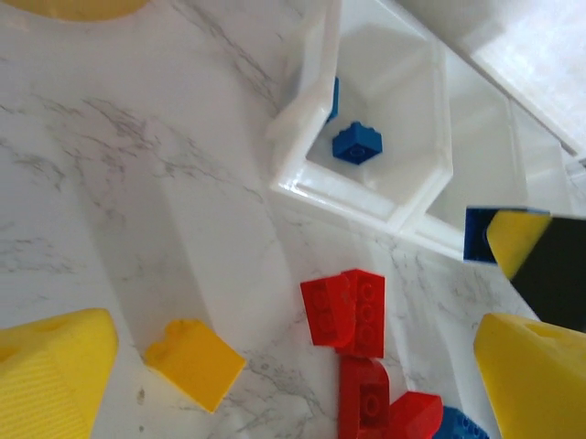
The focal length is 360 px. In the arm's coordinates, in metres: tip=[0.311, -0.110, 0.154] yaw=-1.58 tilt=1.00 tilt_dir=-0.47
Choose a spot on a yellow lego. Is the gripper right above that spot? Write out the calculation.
Yellow lego: pixel (192, 357)
Going straight down, the gripper lands at: (161, 334)
Error right in the picture ≈ 0.013 m
Error up in the picture ≈ -0.011 m
Picture right, in the arm's axes = (cos(yaw), sin(yaw)) = (cos(-1.58), sin(-1.58)) = (-0.009, -1.000)
Picture up, in the arm's axes = (-sin(yaw), cos(yaw)) = (1.000, -0.009)
Move = error right * picture right + error up * picture up = 0.013 * (-0.009, -1.000) + (-0.011) * (1.000, -0.009) = (-0.011, -0.013) m
New position = tip + move = (0.311, -0.110) + (-0.011, -0.013) = (0.300, -0.123) m
Distance to move = sqrt((-0.011)^2 + (-0.013)^2) = 0.017 m
Lined up (within 0.02 m)? 0.017 < 0.02, so yes
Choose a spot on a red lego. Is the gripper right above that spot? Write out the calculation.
Red lego: pixel (363, 415)
Going straight down, the gripper lands at: (161, 334)
Error right in the picture ≈ 0.141 m
Error up in the picture ≈ -0.050 m
Picture right, in the arm's axes = (cos(yaw), sin(yaw)) = (cos(-1.58), sin(-1.58)) = (-0.009, -1.000)
Picture up, in the arm's axes = (-sin(yaw), cos(yaw)) = (1.000, -0.009)
Move = error right * picture right + error up * picture up = 0.141 * (-0.009, -1.000) + (-0.050) * (1.000, -0.009) = (-0.051, -0.141) m
New position = tip + move = (0.311, -0.110) + (-0.051, -0.141) = (0.260, -0.251) m
Distance to move = sqrt((-0.051)^2 + (-0.141)^2) = 0.150 m
Lined up (within 0.02 m)? 0.150 >= 0.02, so no
